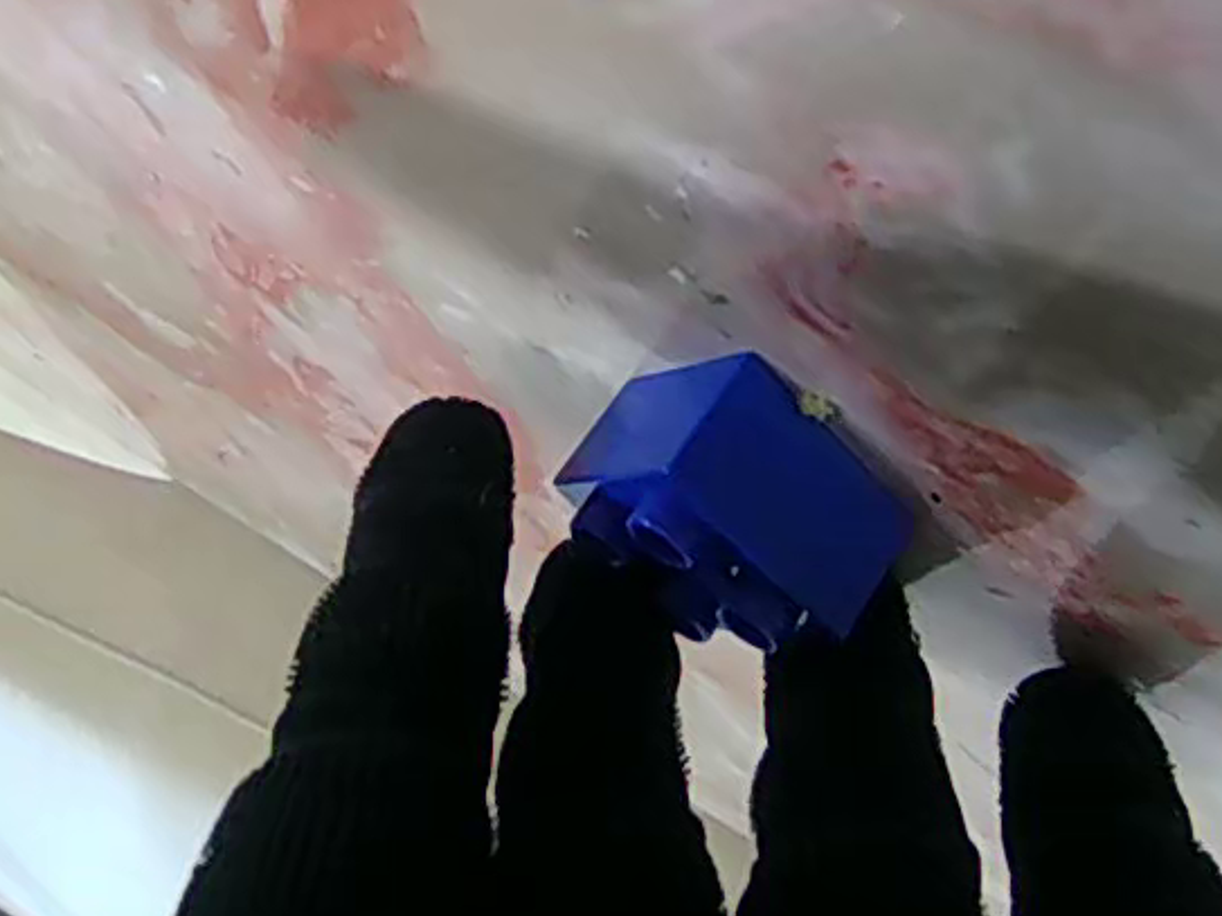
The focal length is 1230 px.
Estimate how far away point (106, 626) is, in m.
0.411
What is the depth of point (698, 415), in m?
0.140
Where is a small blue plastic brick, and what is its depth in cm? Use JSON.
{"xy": [739, 496], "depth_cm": 13.7}
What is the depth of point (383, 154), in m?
0.168
